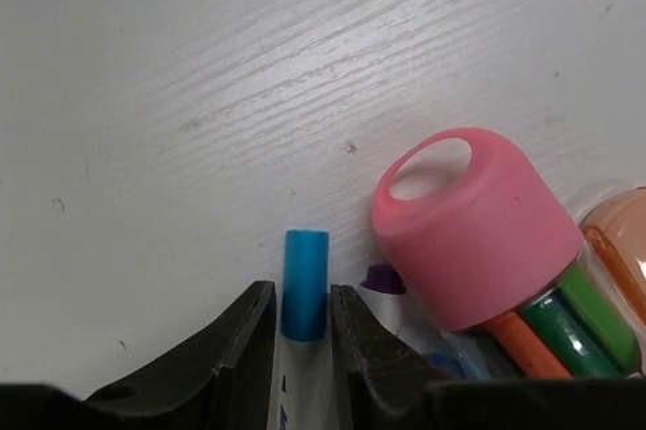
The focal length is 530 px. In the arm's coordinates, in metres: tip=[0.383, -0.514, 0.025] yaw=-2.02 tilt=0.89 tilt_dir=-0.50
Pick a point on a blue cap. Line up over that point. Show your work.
Blue cap: at (307, 248)
Going straight down, the gripper lands at: (300, 293)
Gap right in the picture ≈ 0.002 m
Gap up in the picture ≈ 0.013 m
Picture right, in the arm's axes = (cos(yaw), sin(yaw)) = (cos(-2.02), sin(-2.02)) = (-0.434, -0.901)
Picture up, in the arm's axes = (-sin(yaw), cos(yaw)) = (0.901, -0.434)
Move = gap right × picture right + gap up × picture up = 0.002 × (-0.434, -0.901) + 0.013 × (0.901, -0.434) = (0.011, -0.007) m
Target = tip + move = (0.383, -0.514) + (0.011, -0.007) = (0.394, -0.521) m
Distance to move = √(0.011² + (-0.007)²) = 0.013 m
Lined up before the move (within 0.02 m)? 0.013 < 0.02, so yes
